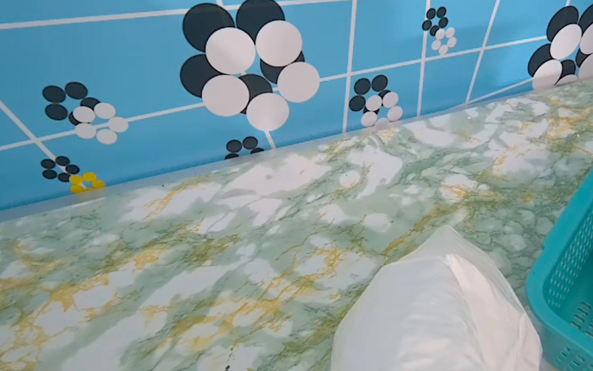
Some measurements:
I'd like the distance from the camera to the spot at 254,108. About 0.598 m.
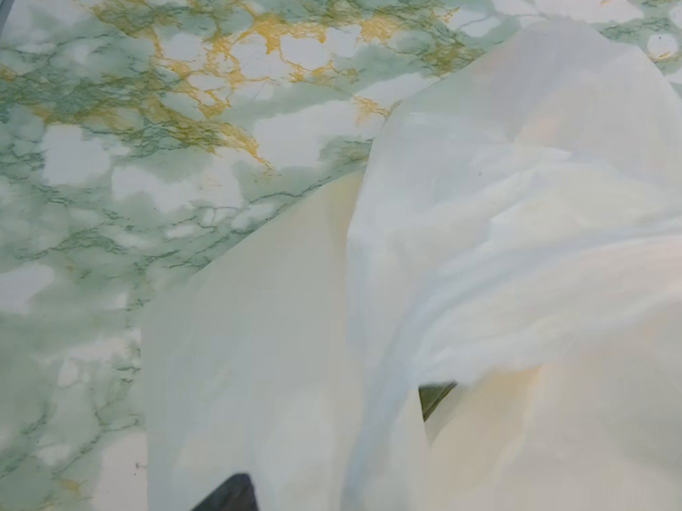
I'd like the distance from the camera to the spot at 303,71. About 0.364 m.
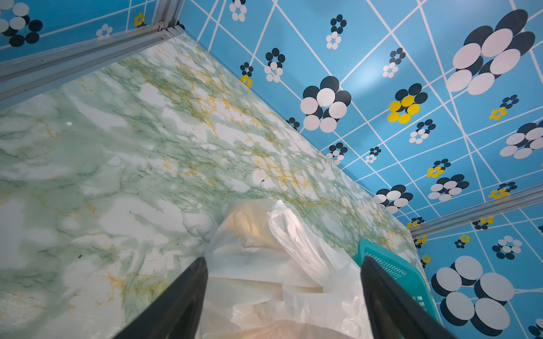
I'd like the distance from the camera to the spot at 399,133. About 0.619 m.
